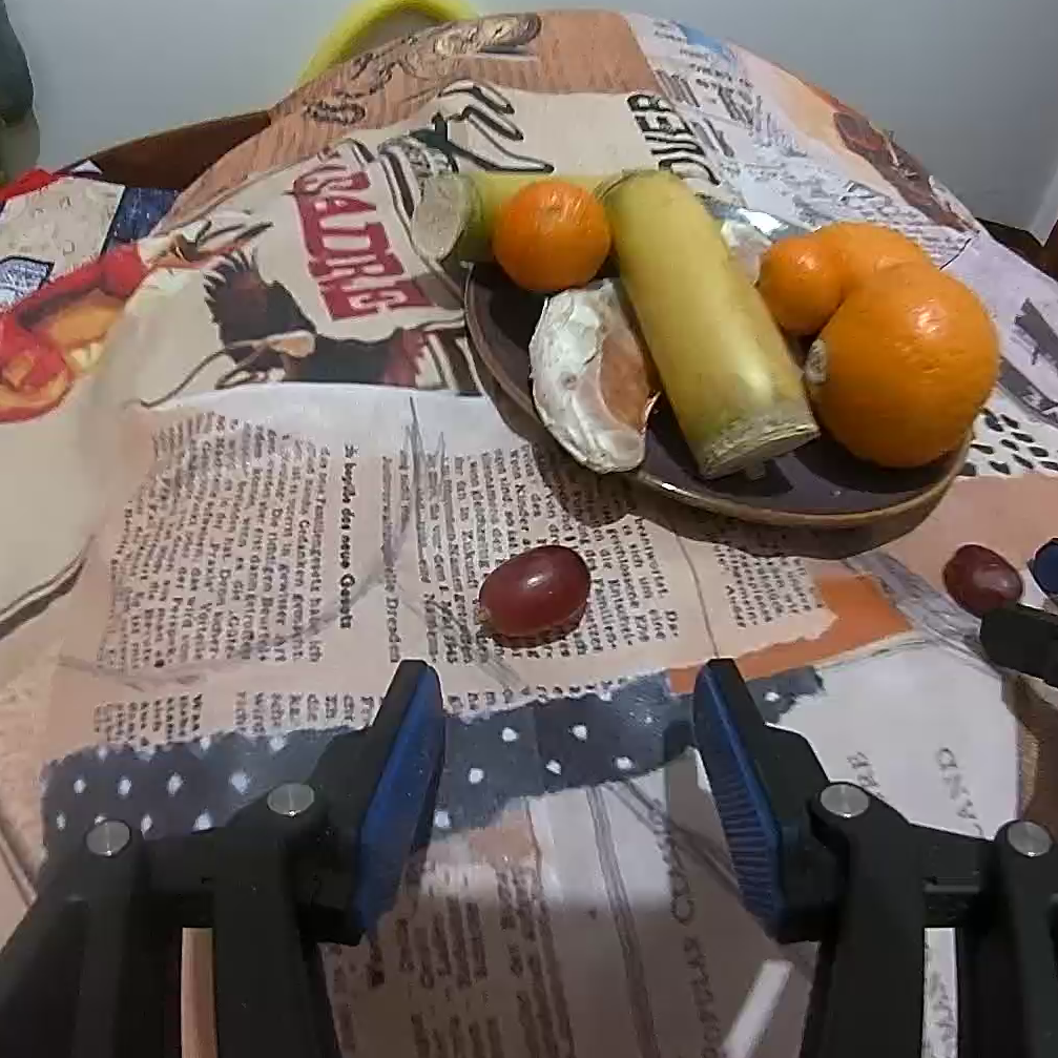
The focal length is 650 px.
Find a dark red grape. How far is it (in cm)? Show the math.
Location: (531, 596)
Opposite edges: (478, 602), (591, 580)
Apparent size = √((591 - 478)² + (602 - 580)²) = 115 px
Real size ≈ 2.6 cm
Depth = focal length · real size / apparent size = 650 · 2.6 / 115 = 14.7 cm
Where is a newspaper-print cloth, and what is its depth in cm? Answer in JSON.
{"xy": [175, 558], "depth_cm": 14.3}
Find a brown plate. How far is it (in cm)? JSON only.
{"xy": [817, 486], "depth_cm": 18.9}
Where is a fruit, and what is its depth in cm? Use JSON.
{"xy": [898, 373], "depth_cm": 15.9}
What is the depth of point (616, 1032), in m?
0.094
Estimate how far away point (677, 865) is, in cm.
11.9
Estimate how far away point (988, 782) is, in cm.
13.3
